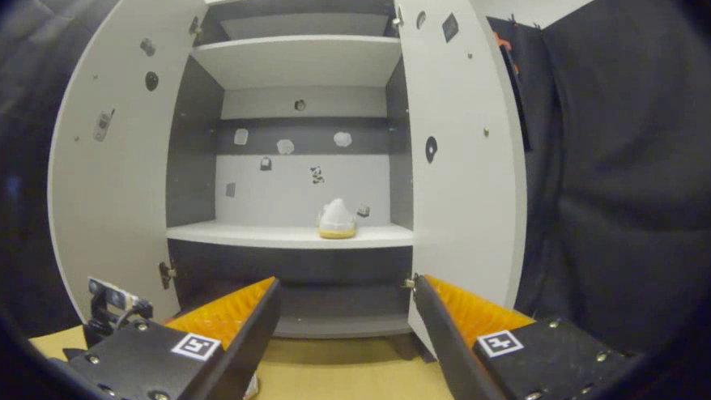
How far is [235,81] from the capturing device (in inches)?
23.85

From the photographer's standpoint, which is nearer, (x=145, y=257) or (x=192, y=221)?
(x=145, y=257)

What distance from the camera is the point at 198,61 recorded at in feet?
1.506

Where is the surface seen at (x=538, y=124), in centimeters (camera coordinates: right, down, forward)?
(73.9, -31.7, 80.3)

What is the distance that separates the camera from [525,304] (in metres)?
0.933

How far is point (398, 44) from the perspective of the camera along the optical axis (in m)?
0.471

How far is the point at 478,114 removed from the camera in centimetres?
23.5

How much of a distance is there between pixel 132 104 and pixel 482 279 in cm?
54.0

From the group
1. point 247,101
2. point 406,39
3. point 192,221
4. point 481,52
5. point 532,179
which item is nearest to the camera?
point 481,52

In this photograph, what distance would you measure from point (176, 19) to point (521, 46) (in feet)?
4.163

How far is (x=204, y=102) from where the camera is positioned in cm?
53.9

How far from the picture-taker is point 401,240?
0.433 m

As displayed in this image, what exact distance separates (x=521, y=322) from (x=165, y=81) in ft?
1.915

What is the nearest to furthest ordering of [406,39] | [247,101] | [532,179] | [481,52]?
[481,52]
[406,39]
[247,101]
[532,179]

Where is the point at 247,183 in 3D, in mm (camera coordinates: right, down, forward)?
(-309, -49, 694)

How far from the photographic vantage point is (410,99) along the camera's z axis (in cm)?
43.2

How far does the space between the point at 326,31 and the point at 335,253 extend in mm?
730

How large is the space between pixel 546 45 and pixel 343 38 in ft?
3.548

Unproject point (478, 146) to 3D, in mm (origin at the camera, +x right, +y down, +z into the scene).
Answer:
(129, -61, 243)

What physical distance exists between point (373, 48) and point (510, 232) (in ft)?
1.705

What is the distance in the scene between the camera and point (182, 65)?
0.379 meters

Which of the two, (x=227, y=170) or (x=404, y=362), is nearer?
(x=404, y=362)
